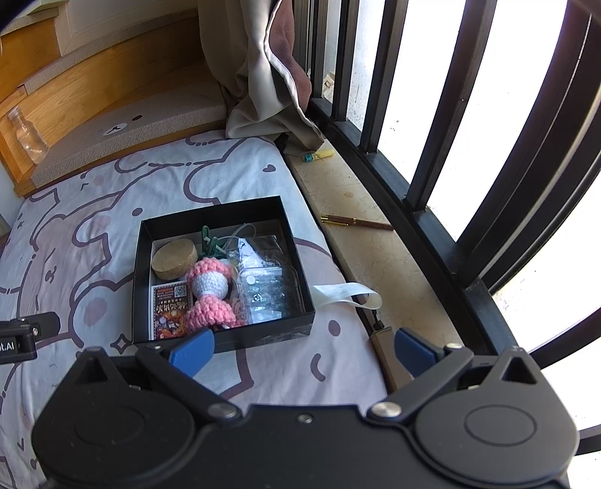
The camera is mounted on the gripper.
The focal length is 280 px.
Query: Give an estimate of the distance between the white strap located at (346, 295) and pixel (219, 228). Use millimeters.
Result: about 199 millimeters
Query: Guess how far the white strap located at (346, 295) is from the lens. Use millimeters.
Result: about 350 millimeters
Query: Tell me how far into the scene the black open box located at (225, 336) sits, measured from the camera. Use millimeters.
Result: about 273 millimeters
Query: Work out how far the brown pen located at (357, 222) is from the black open box located at (225, 336). Use millimeters.
Result: about 325 millimeters
Query: Tell which is farther away: the stone sill located at (375, 256) or the pink crochet toy located at (210, 293).
Result: the stone sill
